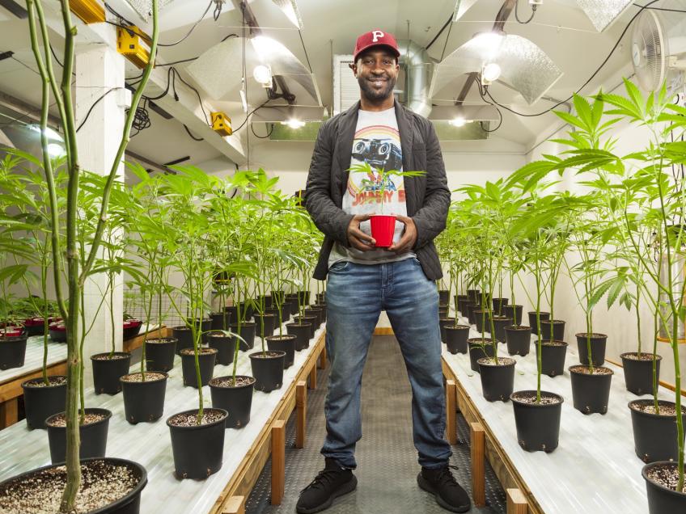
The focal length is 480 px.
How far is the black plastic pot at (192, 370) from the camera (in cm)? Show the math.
Endpoints: (197, 348), (197, 388)
True span ~ 17.6 cm
Apparent span = 388 - 348 = 40 px
Distance from the camera = focal length * true span / apparent span = 480 * 17.6 / 40 = 211.2 cm
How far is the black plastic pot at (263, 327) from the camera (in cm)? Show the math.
Endpoints: (265, 313), (265, 337)
True span ~ 16.5 cm
Apparent span = 337 - 313 = 24 px
Distance from the camera = focal length * true span / apparent span = 480 * 16.5 / 24 = 330.0 cm
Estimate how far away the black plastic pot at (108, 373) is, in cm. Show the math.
Endpoints: (111, 352), (111, 395)
True span ~ 18.0 cm
Apparent span = 395 - 352 = 43 px
Distance from the camera = focal length * true span / apparent span = 480 * 18.0 / 43 = 200.9 cm
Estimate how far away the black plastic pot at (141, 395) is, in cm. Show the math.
Endpoints: (144, 371), (144, 422)
True span ~ 17.5 cm
Apparent span = 422 - 371 = 51 px
Distance from the camera = focal length * true span / apparent span = 480 * 17.5 / 51 = 164.7 cm
